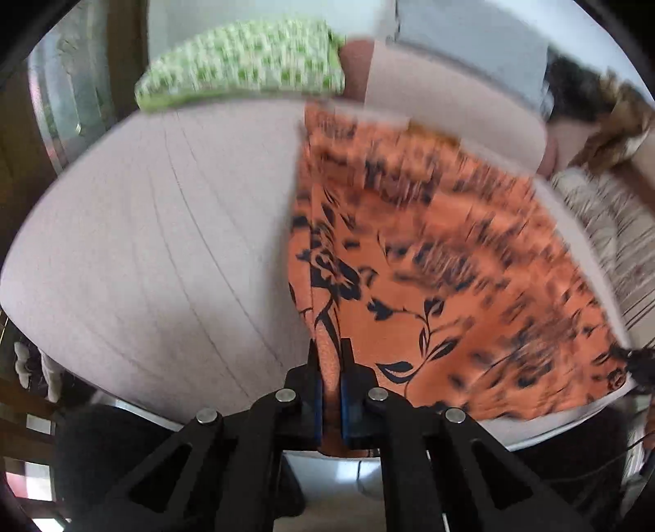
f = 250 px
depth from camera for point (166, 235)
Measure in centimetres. Around 21.6 centimetres.
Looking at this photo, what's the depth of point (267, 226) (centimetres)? 23.8 centimetres, roughly.
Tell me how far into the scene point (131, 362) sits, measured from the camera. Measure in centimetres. Approximately 14.6 centimetres.
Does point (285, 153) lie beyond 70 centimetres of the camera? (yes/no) No
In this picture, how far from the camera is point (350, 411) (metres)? The depth is 0.075 metres.
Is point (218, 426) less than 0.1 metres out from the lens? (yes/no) Yes
